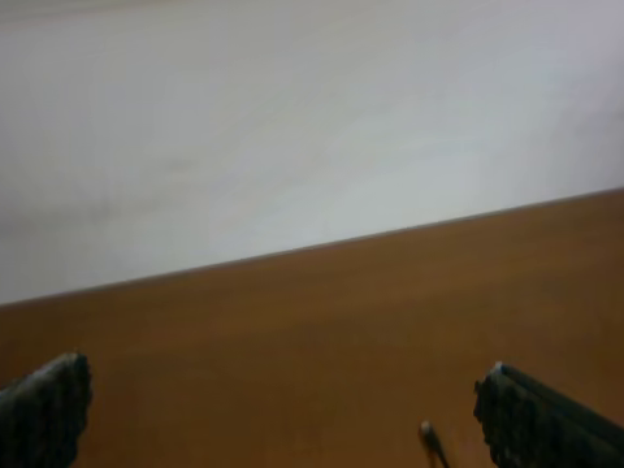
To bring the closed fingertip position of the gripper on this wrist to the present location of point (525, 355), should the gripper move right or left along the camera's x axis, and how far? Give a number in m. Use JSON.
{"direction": "right", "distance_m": 0.234}

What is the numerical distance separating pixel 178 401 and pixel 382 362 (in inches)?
8.88

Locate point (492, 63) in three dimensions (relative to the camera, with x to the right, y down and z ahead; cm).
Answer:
(23.0, -21.9, 54.9)

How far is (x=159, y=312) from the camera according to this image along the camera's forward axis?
0.560 meters

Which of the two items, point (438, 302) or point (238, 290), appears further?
point (238, 290)

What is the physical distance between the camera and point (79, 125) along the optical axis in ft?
1.608

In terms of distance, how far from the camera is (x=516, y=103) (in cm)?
58.7

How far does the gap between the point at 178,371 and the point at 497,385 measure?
448 millimetres

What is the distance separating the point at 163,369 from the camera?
0.483 m

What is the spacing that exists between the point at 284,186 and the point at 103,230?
258 millimetres

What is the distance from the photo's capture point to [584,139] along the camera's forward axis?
2.108ft

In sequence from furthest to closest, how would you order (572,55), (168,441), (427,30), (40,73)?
1. (572,55)
2. (427,30)
3. (40,73)
4. (168,441)

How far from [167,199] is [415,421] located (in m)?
0.404

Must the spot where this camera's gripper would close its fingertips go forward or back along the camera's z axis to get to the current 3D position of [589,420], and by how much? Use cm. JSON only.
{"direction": "back", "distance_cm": 2.5}

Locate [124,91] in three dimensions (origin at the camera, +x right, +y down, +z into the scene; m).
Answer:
(-0.219, -0.166, 0.480)

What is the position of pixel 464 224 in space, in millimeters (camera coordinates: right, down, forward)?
(233, -15, 658)

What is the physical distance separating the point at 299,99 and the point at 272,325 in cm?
28.4

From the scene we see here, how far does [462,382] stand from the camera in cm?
43.9

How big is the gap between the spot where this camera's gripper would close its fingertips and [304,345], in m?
0.411

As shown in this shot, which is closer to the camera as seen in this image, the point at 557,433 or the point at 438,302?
the point at 557,433

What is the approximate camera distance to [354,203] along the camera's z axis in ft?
2.056

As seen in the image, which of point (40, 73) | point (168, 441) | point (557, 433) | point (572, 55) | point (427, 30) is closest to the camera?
point (557, 433)

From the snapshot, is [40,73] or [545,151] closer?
[40,73]

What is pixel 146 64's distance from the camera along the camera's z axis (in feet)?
1.539

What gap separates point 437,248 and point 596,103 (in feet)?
0.993

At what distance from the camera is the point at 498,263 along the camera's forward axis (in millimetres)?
581

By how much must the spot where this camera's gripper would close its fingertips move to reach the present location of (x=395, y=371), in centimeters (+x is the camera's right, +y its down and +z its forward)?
(9.5, 11.3, 36.2)
